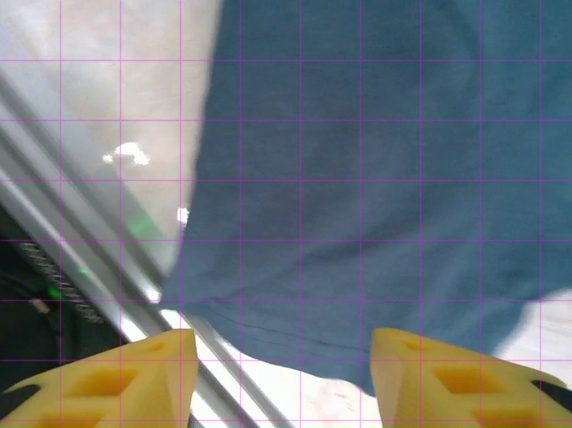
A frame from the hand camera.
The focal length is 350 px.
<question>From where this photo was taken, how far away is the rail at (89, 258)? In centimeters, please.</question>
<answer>about 15.9 centimetres</answer>
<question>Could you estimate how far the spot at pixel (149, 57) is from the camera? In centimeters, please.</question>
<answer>about 13.9 centimetres</answer>
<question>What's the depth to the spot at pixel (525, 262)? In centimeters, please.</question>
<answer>about 16.5 centimetres</answer>
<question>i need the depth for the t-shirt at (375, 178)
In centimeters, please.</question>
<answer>about 15.4 centimetres</answer>
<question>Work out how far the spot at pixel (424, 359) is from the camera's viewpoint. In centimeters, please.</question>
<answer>about 7.1 centimetres</answer>
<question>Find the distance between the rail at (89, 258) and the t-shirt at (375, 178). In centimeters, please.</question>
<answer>about 13.4 centimetres</answer>
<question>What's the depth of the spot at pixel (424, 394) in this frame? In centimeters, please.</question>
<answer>about 6.1 centimetres</answer>
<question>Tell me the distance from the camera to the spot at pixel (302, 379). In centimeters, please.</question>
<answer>about 17.8 centimetres</answer>
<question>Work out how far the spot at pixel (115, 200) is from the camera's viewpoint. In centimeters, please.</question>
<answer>about 15.2 centimetres</answer>
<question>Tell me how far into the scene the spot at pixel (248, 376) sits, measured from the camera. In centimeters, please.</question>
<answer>about 17.6 centimetres</answer>
